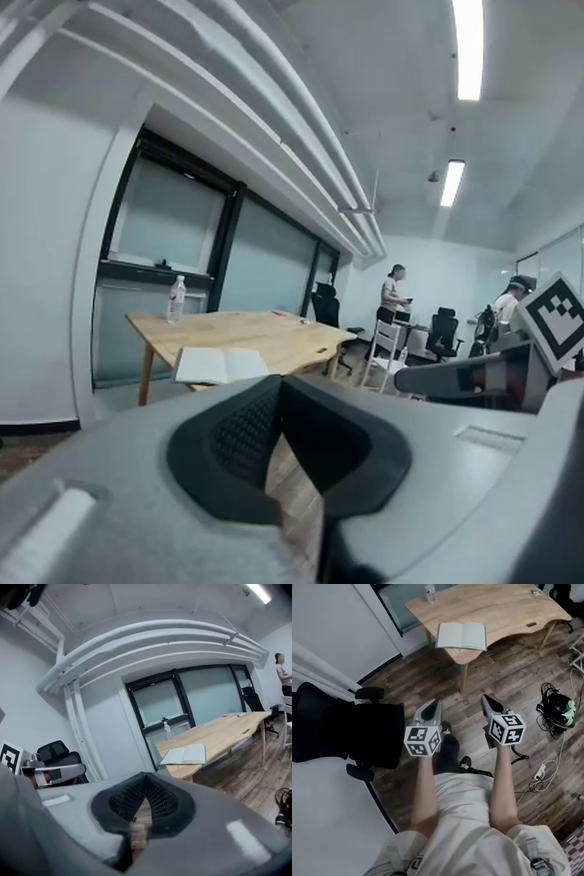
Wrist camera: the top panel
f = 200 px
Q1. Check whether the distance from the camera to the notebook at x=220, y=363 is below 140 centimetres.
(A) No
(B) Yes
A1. B

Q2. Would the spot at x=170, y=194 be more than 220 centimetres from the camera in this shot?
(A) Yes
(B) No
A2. B

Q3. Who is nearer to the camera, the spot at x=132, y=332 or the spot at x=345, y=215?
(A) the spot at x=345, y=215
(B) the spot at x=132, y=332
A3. B

